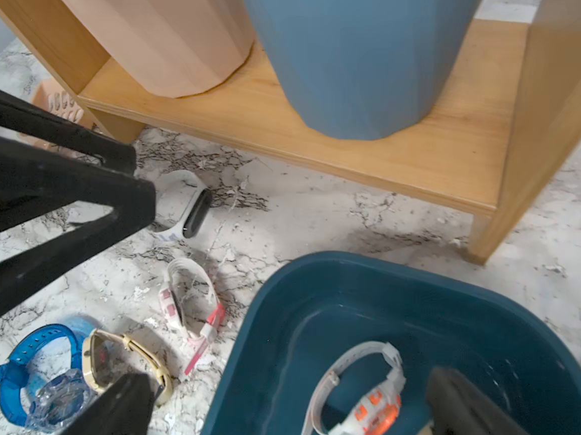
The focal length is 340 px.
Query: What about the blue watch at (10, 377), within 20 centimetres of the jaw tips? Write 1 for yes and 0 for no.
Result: 0
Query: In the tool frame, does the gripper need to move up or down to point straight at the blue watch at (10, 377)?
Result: down
